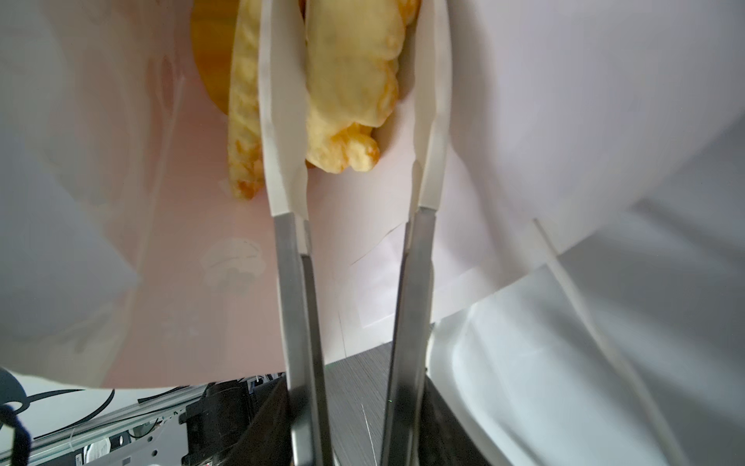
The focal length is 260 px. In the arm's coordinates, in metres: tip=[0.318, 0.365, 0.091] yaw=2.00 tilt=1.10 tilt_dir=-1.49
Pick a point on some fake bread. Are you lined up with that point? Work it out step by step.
Fake bread: pixel (346, 92)
Spot straight below the gripper: (474, 335)
Gap right in the image ≈ -0.039 m
Gap up in the image ≈ 0.107 m
Image right, in the arm's axes = (cos(yaw), sin(yaw)) = (cos(2.00), sin(2.00)) = (-0.416, 0.909)
Image up, in the arm's axes = (-sin(yaw), cos(yaw)) = (-0.909, -0.416)
Move = gap right × image right + gap up × image up = -0.039 × (-0.416, 0.909) + 0.107 × (-0.909, -0.416) = (-0.081, -0.080) m
Goal = tip + move = (0.318, 0.365) + (-0.081, -0.080) = (0.237, 0.285) m
Distance to move = √((-0.081)² + (-0.080)²) = 0.114 m
Lined up (within 0.02 m)? 0.114 ≥ 0.02, so no
